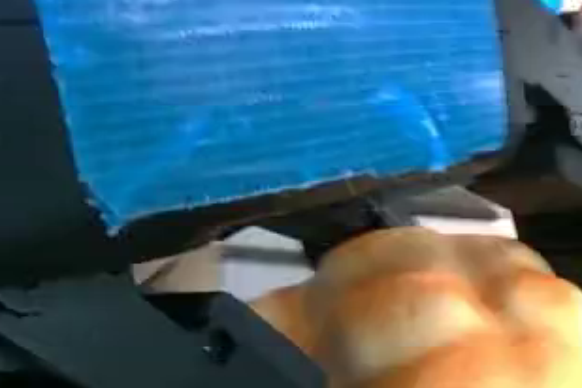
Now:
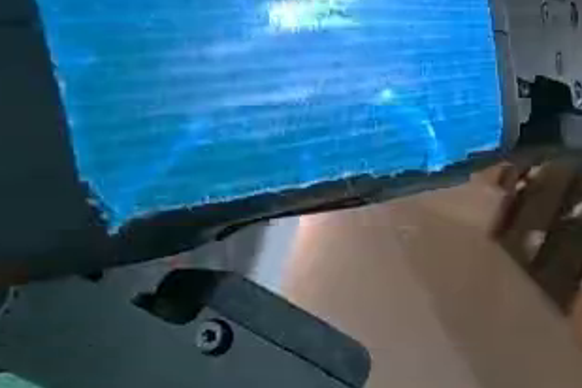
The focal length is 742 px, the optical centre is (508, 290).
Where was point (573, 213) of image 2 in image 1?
out of view
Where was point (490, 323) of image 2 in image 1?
out of view
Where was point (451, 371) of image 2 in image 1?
out of view
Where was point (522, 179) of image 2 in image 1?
out of view
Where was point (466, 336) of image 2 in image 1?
out of view
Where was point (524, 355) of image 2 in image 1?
out of view
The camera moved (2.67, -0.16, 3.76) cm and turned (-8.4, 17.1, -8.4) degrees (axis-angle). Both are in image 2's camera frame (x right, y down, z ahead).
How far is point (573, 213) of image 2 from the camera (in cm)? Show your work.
Same point in image 1: out of view, so can't triangulate
Depth: about 268.3 cm
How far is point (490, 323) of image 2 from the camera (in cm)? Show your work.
Same point in image 1: out of view, so can't triangulate
Depth: about 237.3 cm
